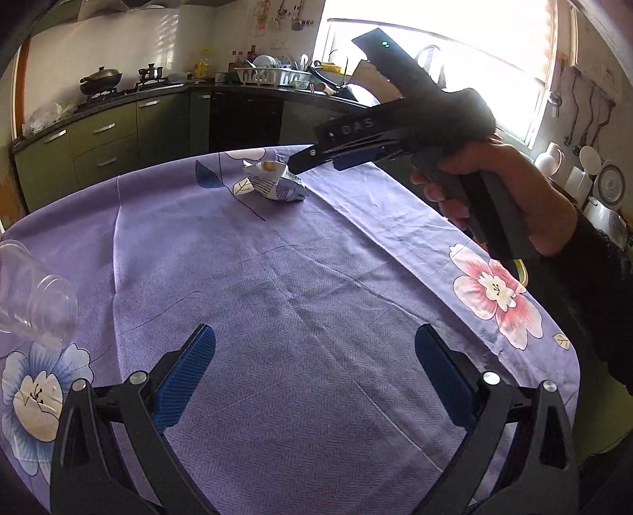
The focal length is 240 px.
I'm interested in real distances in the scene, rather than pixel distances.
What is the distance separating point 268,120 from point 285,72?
1.375 ft

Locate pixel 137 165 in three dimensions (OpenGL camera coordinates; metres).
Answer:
(-1.157, 0.615, -1.193)

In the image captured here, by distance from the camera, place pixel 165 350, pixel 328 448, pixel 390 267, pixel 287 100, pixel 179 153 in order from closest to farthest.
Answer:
pixel 328 448, pixel 165 350, pixel 390 267, pixel 287 100, pixel 179 153

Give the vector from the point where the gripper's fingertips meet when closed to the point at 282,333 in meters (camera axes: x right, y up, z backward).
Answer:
(-0.021, -0.014, -0.025)

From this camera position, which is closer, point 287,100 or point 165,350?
point 165,350

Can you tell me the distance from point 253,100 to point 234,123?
0.20 m

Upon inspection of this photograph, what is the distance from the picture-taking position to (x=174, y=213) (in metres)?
0.23

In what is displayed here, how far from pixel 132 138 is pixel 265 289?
160.8 centimetres

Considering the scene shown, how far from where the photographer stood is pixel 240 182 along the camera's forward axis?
0.985 ft

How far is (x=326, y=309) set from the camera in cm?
17.7

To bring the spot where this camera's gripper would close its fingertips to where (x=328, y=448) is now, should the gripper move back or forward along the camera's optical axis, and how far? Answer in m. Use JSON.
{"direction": "back", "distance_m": 0.027}

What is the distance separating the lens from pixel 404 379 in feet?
0.47

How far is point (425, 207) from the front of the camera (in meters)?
0.35

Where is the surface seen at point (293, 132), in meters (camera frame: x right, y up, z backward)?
(-0.093, 0.553, -0.955)

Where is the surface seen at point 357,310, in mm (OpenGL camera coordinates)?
(32, -38, -180)

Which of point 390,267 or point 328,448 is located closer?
point 328,448

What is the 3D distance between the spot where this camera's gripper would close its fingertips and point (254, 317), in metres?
0.05

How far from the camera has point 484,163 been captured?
0.12 metres

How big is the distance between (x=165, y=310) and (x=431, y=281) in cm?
23.3

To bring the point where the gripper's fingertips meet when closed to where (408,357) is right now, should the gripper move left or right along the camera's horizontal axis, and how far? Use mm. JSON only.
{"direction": "right", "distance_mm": 67}

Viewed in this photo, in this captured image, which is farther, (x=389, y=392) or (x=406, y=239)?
(x=406, y=239)

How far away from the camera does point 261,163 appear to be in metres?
0.27

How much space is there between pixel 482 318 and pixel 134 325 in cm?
29.7

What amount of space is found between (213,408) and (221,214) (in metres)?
0.19

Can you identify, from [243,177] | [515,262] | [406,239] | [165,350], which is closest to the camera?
[165,350]

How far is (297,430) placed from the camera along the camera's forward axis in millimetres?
110

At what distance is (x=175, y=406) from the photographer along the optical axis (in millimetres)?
66
